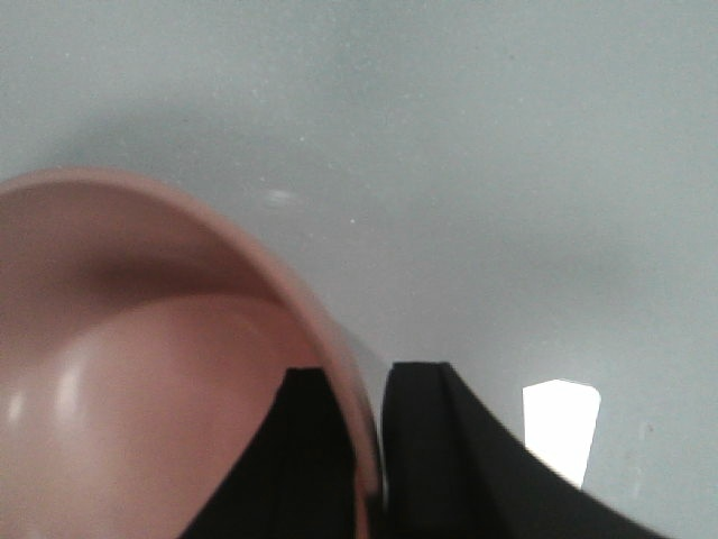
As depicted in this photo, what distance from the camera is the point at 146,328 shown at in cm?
16.0

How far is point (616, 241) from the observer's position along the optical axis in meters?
0.157

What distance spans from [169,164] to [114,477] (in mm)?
93

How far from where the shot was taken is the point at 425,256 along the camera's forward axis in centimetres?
16.5

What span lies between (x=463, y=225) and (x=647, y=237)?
0.166 ft

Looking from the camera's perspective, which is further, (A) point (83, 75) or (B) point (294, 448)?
(A) point (83, 75)

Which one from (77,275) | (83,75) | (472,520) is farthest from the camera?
(83,75)

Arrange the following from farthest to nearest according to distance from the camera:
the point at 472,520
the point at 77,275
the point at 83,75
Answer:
the point at 83,75, the point at 77,275, the point at 472,520

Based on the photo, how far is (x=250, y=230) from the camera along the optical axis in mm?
172

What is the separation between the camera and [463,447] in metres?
0.084

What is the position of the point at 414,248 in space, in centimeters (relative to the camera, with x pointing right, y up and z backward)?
(1.8, 0.2, -16.5)

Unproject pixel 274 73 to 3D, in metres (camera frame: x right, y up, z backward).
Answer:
(-0.025, 0.056, -0.169)

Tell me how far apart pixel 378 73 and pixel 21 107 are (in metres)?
0.117

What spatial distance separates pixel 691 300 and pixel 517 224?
0.051 metres

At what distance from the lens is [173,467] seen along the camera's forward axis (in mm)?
157

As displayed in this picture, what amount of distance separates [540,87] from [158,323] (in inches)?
5.06

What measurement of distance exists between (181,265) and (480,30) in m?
0.107

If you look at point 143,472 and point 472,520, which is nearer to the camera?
point 472,520

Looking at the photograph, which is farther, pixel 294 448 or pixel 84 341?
pixel 84 341

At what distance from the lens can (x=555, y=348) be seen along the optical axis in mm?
161

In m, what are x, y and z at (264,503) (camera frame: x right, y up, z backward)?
(-0.012, -0.031, -0.071)

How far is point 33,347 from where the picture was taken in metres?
0.154

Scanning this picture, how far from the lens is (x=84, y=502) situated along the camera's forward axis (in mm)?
152
